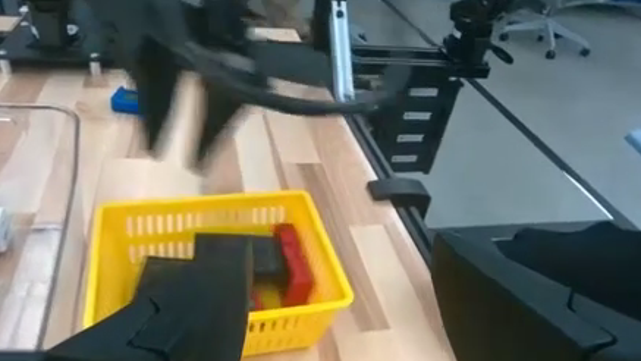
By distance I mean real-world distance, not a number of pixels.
How far do you reckon pixel <365, 50> is from pixel <27, 148>? ~528 mm
What's the depth to pixel <169, 222>? ~353 mm
how far pixel <207, 93> from pixel <468, 349> ~250 mm
Find the real distance, not the image one, between pixel <169, 222> and pixel <279, 74>. ~149 mm
Find the distance between pixel <365, 50> and the camera. ~795 mm
Which sits closer to the camera, pixel <279, 74> or pixel <191, 128>, in this frame? pixel <279, 74>
Pixel <207, 93> or pixel <27, 148>: which one is farther away from the camera? pixel <27, 148>
Find the depth of pixel <468, 349>. ~89 mm
